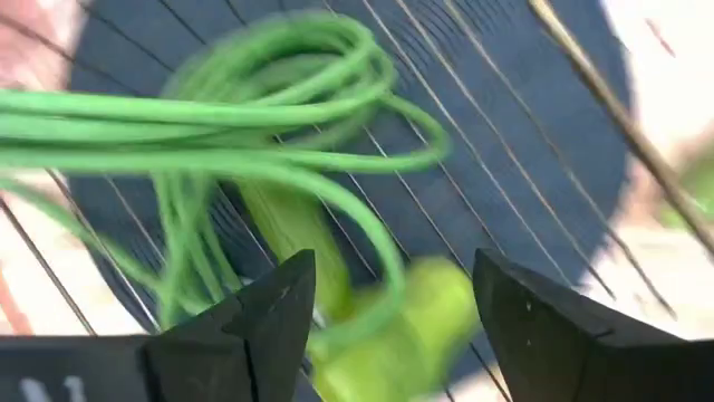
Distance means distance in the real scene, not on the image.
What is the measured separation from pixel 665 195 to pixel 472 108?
0.137m

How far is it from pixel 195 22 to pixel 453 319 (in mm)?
254

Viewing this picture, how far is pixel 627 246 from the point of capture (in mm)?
234

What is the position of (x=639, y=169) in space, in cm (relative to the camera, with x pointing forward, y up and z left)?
(23.3, 2.1, -18.2)

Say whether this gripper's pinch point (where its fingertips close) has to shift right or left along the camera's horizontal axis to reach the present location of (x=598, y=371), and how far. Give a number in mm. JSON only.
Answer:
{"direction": "right", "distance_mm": 27}

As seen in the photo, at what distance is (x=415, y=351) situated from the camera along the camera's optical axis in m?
0.188

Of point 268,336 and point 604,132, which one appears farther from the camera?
point 604,132

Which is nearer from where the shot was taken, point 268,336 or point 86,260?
point 268,336

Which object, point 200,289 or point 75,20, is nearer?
point 200,289

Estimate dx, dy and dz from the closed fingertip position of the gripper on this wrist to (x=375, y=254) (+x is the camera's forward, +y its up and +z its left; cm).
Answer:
(12.6, -1.5, 0.1)

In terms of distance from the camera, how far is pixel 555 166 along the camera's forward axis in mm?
235

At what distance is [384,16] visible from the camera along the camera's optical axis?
9.46 inches

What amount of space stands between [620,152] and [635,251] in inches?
2.58

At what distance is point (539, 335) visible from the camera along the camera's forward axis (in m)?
0.072

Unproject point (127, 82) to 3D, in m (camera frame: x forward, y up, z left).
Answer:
(0.248, 0.083, 0.161)

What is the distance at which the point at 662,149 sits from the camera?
0.763ft

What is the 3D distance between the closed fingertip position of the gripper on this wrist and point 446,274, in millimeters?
114

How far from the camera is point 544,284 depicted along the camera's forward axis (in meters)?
0.081

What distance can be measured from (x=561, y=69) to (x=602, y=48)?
3.0 centimetres

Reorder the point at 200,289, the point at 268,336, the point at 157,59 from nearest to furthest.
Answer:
the point at 268,336, the point at 200,289, the point at 157,59

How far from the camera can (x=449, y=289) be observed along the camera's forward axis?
206 mm

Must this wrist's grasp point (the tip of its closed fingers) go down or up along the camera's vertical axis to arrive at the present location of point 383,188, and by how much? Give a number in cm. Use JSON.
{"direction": "up", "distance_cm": 2.8}

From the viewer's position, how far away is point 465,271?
237 mm

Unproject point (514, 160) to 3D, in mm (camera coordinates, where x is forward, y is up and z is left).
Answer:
(237, 27, -101)

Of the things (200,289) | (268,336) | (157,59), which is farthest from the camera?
(157,59)

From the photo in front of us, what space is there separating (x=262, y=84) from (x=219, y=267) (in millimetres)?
115
